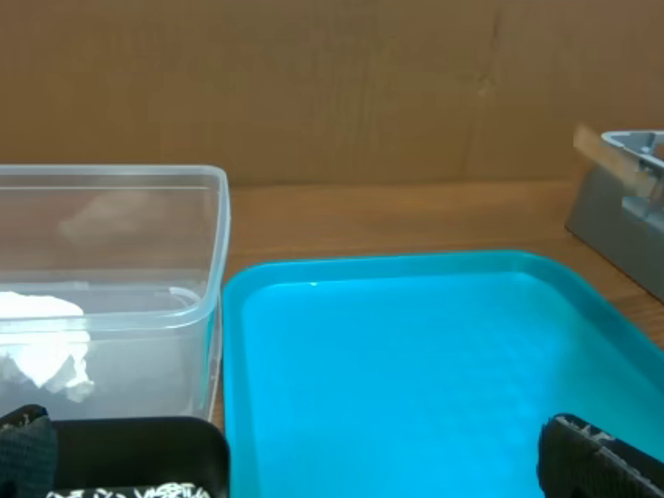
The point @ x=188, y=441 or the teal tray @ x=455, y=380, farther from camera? The teal tray
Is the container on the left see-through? Yes, it is see-through.
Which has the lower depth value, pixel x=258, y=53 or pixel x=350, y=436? Pixel x=350, y=436
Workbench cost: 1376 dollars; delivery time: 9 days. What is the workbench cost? The workbench cost is 1376 dollars.
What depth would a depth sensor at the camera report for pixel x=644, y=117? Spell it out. Twenty-six inches
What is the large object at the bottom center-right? A bright blue tray.
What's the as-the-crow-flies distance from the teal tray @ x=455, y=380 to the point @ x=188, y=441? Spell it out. Seven inches
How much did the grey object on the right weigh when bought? Can't tell from the photo.
